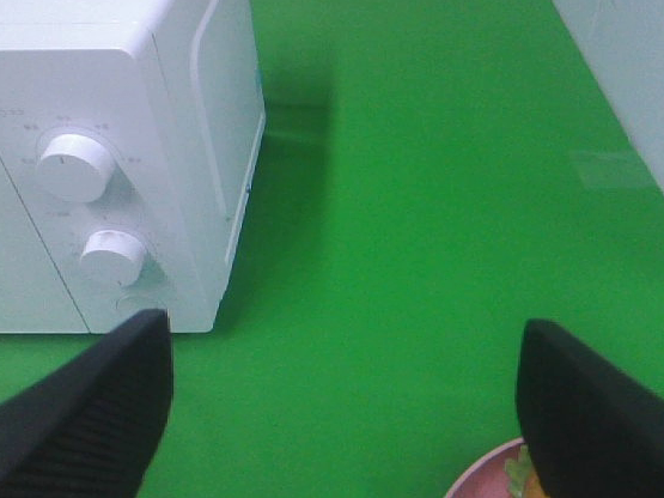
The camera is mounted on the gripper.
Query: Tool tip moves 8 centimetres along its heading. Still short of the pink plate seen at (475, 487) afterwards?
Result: yes
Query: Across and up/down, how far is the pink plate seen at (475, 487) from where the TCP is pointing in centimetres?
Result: Translate 7.5 centimetres to the right and 20.6 centimetres down.
